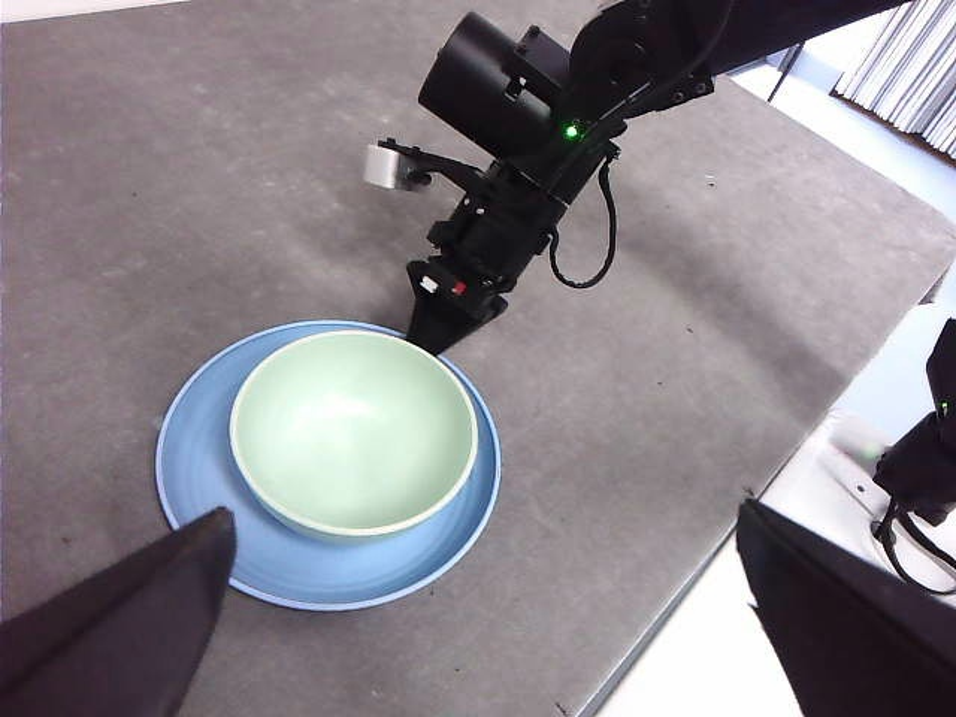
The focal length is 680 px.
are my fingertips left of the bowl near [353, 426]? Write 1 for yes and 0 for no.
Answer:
0
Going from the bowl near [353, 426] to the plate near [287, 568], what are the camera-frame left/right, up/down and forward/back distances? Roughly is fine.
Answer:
left 23 millimeters, down 72 millimeters and back 65 millimeters
